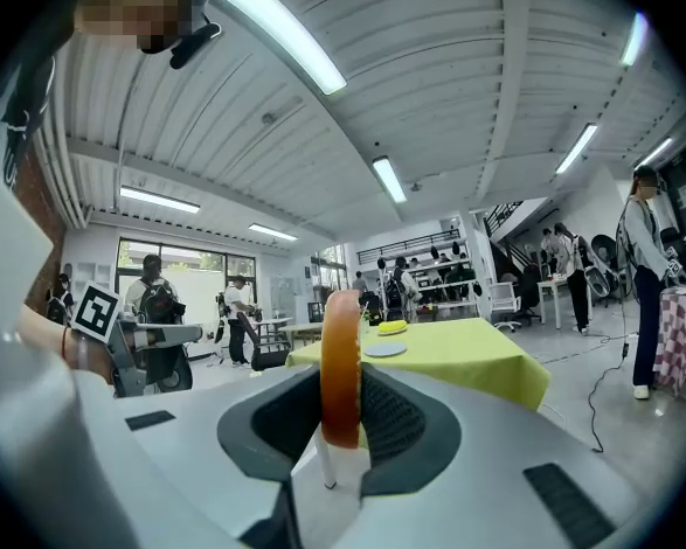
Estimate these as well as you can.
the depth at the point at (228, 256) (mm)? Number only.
4336
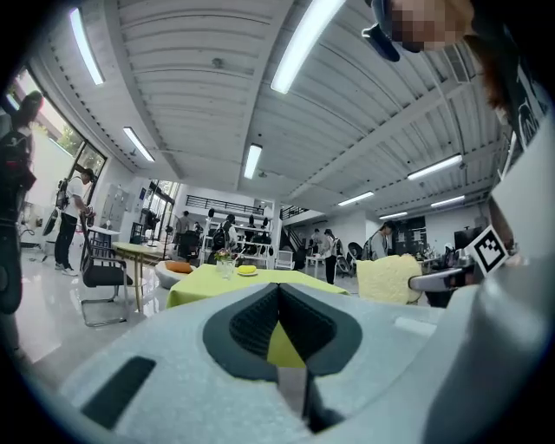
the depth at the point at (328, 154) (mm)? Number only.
2493
